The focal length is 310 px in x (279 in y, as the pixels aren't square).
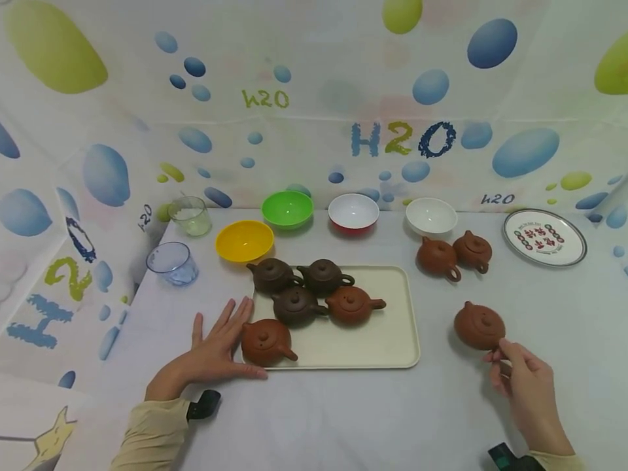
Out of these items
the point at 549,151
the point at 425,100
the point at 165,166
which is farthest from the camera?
the point at 165,166

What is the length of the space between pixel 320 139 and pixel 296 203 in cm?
16.9

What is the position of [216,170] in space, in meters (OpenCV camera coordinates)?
(-0.200, -0.148, 0.672)

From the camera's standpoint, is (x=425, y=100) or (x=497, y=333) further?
(x=425, y=100)

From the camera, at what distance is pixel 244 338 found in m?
0.519

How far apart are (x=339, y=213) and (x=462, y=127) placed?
300 millimetres

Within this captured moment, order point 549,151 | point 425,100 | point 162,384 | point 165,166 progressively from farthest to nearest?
point 165,166, point 549,151, point 425,100, point 162,384

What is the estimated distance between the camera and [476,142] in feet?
1.890

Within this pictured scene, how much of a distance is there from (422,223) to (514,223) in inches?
9.30

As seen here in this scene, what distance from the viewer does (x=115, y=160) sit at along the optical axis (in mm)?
639

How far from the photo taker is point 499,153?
23.25 inches

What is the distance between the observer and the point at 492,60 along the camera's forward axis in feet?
1.472

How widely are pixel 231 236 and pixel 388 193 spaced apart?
14.14 inches

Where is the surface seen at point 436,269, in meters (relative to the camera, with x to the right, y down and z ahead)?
(0.247, 0.076, 0.611)

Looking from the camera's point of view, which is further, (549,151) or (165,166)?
(165,166)

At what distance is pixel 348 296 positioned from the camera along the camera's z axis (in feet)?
1.787

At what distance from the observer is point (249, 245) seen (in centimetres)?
65.3

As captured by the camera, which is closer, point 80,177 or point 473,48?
point 473,48

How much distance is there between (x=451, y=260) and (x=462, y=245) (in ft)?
0.165

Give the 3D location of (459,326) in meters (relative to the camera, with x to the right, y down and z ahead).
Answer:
(0.239, 0.167, 0.496)

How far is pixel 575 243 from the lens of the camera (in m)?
0.654

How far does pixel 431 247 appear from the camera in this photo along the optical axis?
609 mm

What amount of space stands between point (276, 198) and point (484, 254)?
0.461 metres
